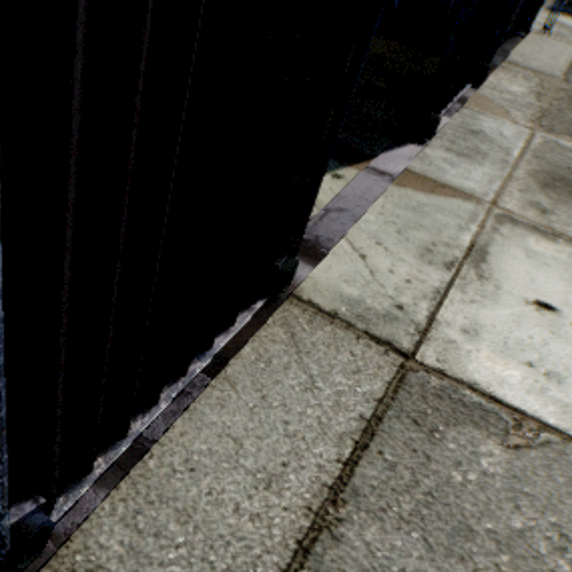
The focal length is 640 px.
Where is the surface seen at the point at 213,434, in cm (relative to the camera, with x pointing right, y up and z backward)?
(-65, -132, -546)

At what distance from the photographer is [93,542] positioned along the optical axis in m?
4.29

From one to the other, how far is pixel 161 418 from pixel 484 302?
4.72 m

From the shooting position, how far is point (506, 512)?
572 centimetres

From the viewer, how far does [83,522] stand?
173 inches

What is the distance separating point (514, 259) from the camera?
31.4ft

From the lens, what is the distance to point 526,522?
18.7 ft

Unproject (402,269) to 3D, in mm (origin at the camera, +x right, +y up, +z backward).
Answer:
(1389, 126, -8578)

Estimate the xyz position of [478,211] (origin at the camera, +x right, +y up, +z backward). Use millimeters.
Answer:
(2780, 1005, -10542)

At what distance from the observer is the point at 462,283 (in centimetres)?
869

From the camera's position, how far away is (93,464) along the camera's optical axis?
460cm

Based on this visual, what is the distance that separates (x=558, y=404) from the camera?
7.19 m

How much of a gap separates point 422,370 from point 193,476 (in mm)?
2991

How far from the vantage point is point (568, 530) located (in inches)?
227

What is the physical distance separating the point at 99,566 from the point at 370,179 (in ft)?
24.8
